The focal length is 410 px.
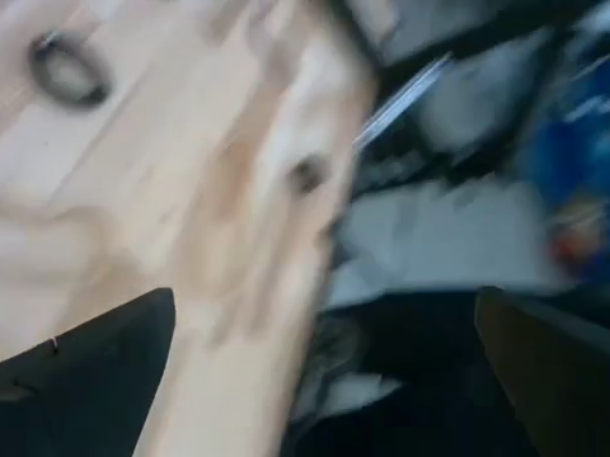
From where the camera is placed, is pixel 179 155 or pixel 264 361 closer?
pixel 179 155

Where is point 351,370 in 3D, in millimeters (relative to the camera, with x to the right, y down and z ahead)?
(46, 140, 407)

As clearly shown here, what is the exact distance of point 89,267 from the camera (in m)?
0.278

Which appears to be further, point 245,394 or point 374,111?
point 374,111

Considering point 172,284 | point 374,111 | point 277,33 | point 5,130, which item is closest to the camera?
point 5,130

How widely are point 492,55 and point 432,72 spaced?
0.257 feet

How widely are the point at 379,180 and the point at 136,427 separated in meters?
0.765

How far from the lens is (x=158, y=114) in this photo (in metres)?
0.338

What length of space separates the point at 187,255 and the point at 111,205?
2.95 inches

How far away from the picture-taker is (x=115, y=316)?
83 millimetres

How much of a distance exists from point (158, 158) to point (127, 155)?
0.027 metres

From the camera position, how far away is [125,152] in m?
0.311

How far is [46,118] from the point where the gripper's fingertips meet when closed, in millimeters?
259

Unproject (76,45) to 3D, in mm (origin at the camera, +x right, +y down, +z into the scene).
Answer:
(-166, -133, 292)

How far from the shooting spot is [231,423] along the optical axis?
352 mm

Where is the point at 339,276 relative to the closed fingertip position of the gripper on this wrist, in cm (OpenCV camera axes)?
(3.6, 3.9, 40.4)

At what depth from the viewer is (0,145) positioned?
0.246 metres

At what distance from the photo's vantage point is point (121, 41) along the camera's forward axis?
321 mm

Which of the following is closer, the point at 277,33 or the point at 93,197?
the point at 93,197

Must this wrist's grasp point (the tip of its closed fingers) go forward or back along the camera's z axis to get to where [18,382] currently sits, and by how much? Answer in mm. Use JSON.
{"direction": "back", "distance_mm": 52}

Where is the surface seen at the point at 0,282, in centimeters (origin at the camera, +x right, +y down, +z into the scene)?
(-18.1, 3.2, 23.6)

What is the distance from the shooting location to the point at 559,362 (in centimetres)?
7.9

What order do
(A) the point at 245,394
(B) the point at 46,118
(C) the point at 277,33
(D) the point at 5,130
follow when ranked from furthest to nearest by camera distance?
(C) the point at 277,33 > (A) the point at 245,394 > (B) the point at 46,118 > (D) the point at 5,130

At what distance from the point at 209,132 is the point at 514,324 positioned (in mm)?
336

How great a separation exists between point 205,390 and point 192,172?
18.6 cm

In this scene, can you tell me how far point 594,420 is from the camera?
0.072 m

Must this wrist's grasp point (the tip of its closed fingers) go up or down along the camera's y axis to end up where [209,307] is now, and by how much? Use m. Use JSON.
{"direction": "down", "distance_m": 0.048}
